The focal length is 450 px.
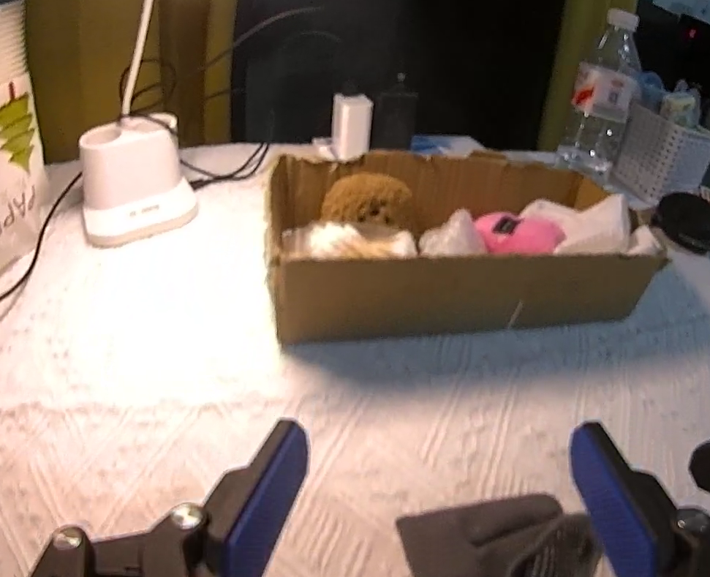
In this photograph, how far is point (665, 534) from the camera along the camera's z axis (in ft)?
0.19

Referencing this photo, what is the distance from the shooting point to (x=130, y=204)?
357 millimetres

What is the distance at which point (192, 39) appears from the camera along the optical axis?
1.622ft

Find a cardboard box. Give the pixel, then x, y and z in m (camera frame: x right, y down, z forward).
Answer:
(461, 289), at (0.058, 0.000, 0.240)

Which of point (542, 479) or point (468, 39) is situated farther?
point (468, 39)

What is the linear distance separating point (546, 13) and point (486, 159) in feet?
2.77

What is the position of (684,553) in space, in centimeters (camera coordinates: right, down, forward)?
(5.7, 4.8, 5.4)

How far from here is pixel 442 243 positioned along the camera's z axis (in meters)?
0.28

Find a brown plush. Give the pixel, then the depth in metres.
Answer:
[365, 202], 0.304 metres

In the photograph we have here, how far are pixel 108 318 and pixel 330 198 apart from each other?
0.17m

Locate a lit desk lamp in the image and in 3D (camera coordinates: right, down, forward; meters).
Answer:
(135, 194), at (-0.196, -0.084, 0.358)

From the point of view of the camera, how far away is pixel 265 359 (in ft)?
0.82

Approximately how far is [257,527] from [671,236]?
488 mm

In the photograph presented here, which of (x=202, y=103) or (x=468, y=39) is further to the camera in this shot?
(x=468, y=39)

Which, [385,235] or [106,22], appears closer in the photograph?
[385,235]

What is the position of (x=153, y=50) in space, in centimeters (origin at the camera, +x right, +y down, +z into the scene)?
(-25.7, -28.8, 45.4)

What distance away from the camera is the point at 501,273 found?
0.23m

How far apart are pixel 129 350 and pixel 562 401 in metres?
0.26

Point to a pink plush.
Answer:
[515, 229]

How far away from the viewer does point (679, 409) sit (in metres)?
0.23

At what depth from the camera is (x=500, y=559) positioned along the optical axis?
14.8cm
